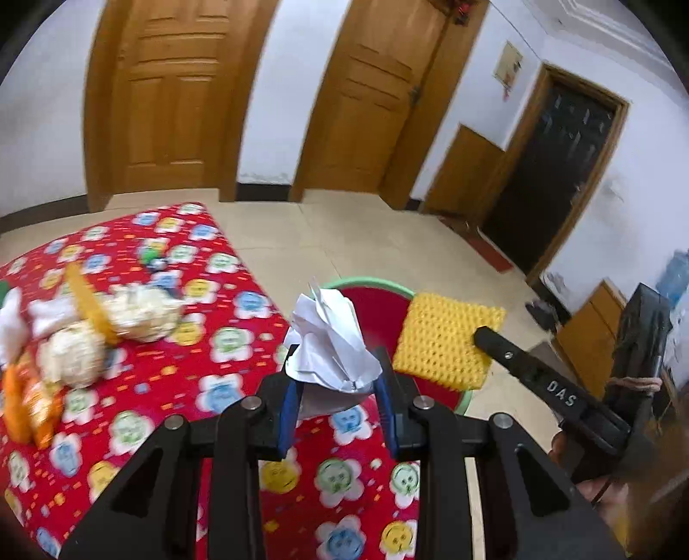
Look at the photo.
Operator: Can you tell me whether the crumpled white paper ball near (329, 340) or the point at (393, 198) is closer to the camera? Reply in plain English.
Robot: Comparing the crumpled white paper ball near (329, 340) with the point at (393, 198), the nearer to the camera is the crumpled white paper ball near (329, 340).
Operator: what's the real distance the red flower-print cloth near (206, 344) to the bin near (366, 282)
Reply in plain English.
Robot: The Euclidean distance from the red flower-print cloth near (206, 344) to the bin near (366, 282) measures 24.1 centimetres.
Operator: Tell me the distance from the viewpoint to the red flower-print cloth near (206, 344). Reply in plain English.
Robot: The depth of the red flower-print cloth near (206, 344) is 20.9 centimetres.
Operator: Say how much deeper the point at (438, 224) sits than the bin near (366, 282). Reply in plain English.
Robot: Along the optical axis, the point at (438, 224) is offset behind the bin near (366, 282) by 178.7 centimetres.
